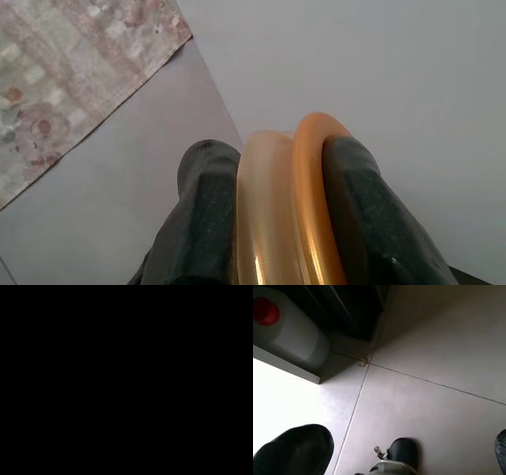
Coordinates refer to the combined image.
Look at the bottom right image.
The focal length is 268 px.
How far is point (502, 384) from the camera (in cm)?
61.4
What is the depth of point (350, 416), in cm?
64.9
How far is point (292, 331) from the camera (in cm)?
49.1
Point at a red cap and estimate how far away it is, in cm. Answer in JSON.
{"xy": [259, 317], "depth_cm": 43.0}
